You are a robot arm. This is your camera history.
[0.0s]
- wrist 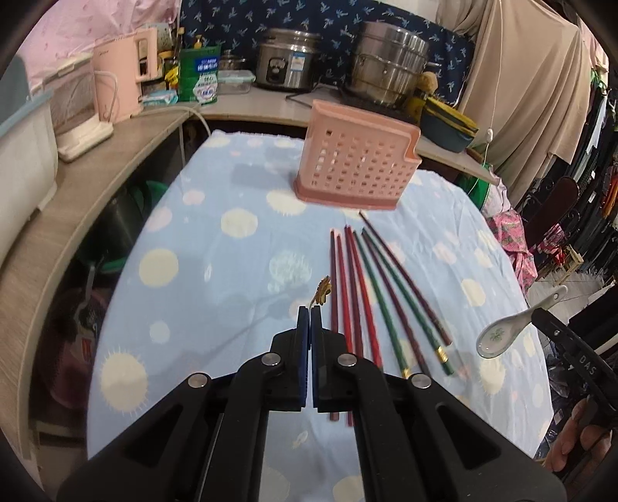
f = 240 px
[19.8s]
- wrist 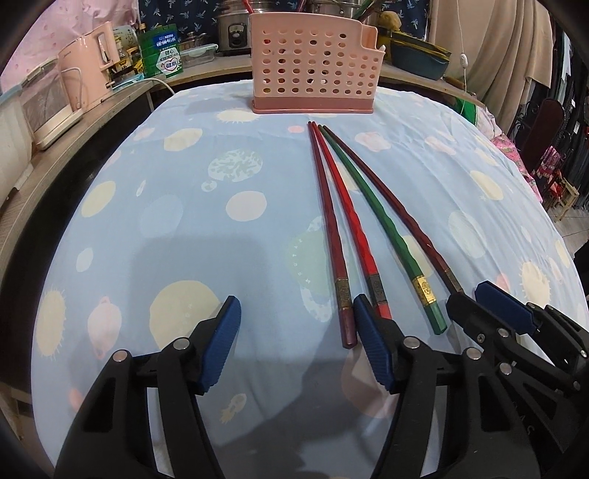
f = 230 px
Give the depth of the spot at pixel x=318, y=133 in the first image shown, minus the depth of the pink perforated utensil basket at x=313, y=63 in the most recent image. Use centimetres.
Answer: 5.9
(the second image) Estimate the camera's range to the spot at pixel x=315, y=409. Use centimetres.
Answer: 8.9
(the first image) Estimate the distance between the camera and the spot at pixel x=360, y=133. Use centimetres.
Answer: 28.3
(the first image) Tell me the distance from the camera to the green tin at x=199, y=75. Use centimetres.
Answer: 47.1
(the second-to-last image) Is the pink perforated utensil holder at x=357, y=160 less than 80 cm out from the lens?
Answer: Yep
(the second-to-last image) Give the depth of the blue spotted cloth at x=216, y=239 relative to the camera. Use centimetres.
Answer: 27.9
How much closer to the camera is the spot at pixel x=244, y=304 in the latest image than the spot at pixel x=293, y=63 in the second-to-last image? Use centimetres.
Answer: 53.1
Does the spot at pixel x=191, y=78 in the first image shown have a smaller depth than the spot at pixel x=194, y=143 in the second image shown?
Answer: Nope
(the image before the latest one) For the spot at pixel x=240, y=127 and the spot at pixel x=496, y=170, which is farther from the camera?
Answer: spot at pixel x=496, y=170
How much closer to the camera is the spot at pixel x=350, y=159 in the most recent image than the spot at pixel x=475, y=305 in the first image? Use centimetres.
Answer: 9.1
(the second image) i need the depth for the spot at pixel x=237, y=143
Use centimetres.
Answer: 21.7
